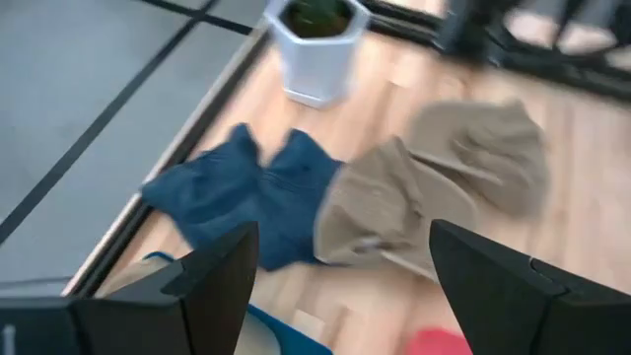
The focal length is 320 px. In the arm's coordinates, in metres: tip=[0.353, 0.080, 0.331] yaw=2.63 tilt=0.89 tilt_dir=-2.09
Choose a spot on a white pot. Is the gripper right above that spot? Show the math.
White pot: pixel (315, 49)
Spot straight below the gripper: (325, 333)
Error right in the image ~ -0.014 m
Error up in the image ~ 0.347 m
Image right, in the arm's axes = (cos(yaw), sin(yaw)) = (cos(2.63), sin(2.63)) = (-0.872, 0.490)
Image up, in the arm's axes = (-sin(yaw), cos(yaw)) = (-0.490, -0.872)
Move = error right * image right + error up * image up = -0.014 * (-0.872, 0.490) + 0.347 * (-0.490, -0.872) = (-0.158, -0.309) m
Target = tip + move = (0.353, 0.080) + (-0.158, -0.309) = (0.195, -0.229) m
Length of the move = sqrt((-0.158)**2 + (-0.309)**2) = 0.347 m
Lined up (within 0.02 m)? 0.347 >= 0.02, so no
